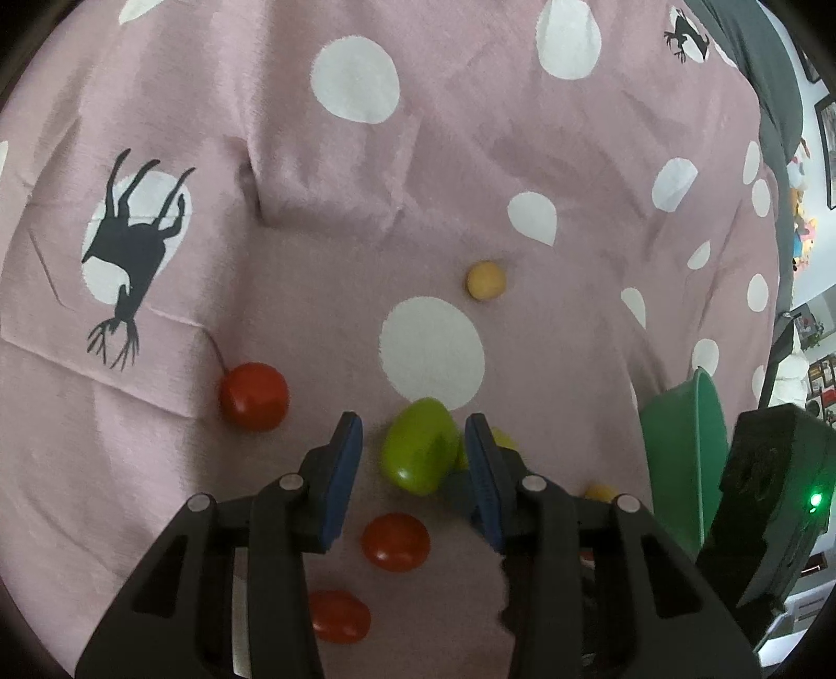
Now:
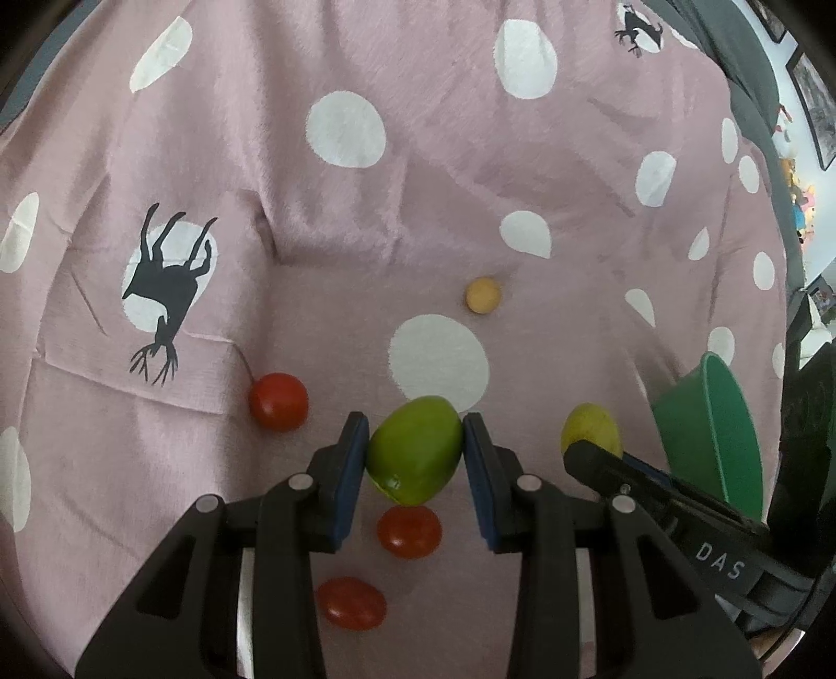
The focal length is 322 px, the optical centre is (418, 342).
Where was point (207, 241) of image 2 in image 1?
[181, 195]
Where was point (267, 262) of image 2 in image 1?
[248, 225]
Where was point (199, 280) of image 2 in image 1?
[168, 243]
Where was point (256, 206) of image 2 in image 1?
[242, 157]
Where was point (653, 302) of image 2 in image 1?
[646, 303]
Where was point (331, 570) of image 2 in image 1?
[315, 582]
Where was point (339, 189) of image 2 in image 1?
[341, 145]
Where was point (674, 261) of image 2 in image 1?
[673, 267]
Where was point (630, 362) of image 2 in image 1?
[625, 370]
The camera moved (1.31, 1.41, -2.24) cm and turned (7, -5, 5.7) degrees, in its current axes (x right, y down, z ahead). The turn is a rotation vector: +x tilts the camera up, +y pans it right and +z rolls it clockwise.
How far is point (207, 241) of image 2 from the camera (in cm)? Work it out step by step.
In image 1: (181, 195)
Lens distortion: too large to triangulate
Depth by eye ~ 15.5 cm
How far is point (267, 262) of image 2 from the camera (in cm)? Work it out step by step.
In image 1: (248, 225)
Lens distortion: too large to triangulate
Depth by eye ~ 17.0 cm
